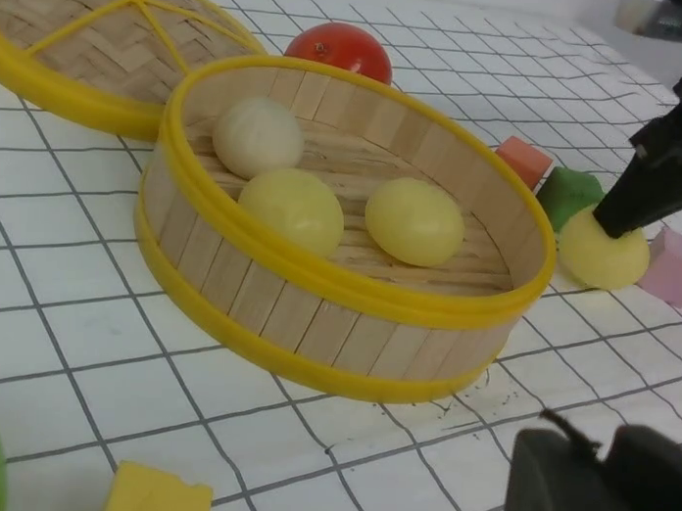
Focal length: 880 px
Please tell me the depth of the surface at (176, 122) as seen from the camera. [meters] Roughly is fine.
0.42 m, roughly.

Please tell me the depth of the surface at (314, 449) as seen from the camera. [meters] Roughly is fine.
0.39 m, roughly.

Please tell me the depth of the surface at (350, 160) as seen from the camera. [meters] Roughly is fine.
0.56 m, roughly.

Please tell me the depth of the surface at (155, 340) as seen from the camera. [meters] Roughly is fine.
0.40 m, roughly.

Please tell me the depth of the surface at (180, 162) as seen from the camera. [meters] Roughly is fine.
0.41 m, roughly.

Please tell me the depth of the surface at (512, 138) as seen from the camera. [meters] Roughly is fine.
0.66 m, roughly.

